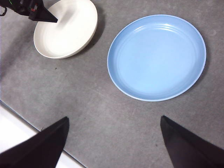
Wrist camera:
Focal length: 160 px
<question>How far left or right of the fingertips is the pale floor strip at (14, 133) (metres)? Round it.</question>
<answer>left by 0.25 m</answer>
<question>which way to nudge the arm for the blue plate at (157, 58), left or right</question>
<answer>right</answer>
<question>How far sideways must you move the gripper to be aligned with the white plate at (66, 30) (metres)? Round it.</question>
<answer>left by 0.14 m</answer>
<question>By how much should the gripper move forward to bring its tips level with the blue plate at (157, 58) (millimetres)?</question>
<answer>241 mm</answer>
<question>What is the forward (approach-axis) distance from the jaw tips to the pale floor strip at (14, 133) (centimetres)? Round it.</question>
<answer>22 cm</answer>
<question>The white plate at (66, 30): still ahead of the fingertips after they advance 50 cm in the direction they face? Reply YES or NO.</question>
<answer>NO</answer>
